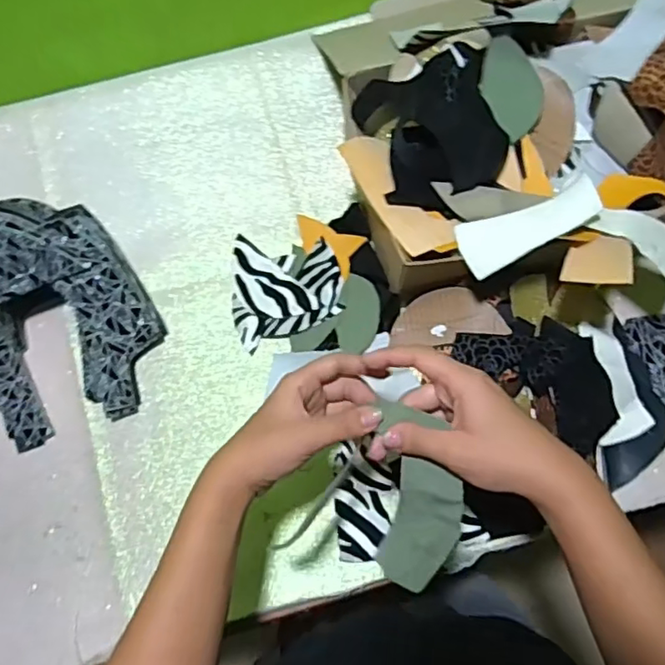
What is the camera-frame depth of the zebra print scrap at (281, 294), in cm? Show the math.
Opposite edges: (248, 239), (249, 353)
Real size across the view ~ 11.4 cm
Apparent size = sqrt((249 - 248)**2 + (353 - 239)**2) = 114 px
Focal length ~ 600 px
Distance = focal length * real size / apparent size = 600 * 11.4 / 114 = 60.0 cm
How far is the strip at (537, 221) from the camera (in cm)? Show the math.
Opposite edges: (461, 256), (595, 189)
Real size across the view ~ 12.2 cm
Apparent size = sqrt((595 - 461)**2 + (256 - 189)**2) = 150 px
Distance = focal length * real size / apparent size = 600 * 12.2 / 150 = 48.8 cm
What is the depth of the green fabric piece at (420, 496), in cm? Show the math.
Opposite edges: (419, 410), (418, 593)
Real size across the view ~ 12.0 cm
Apparent size = sqrt((419 - 418)**2 + (593 - 410)**2) = 183 px
Distance = focal length * real size / apparent size = 600 * 12.0 / 183 = 39.3 cm
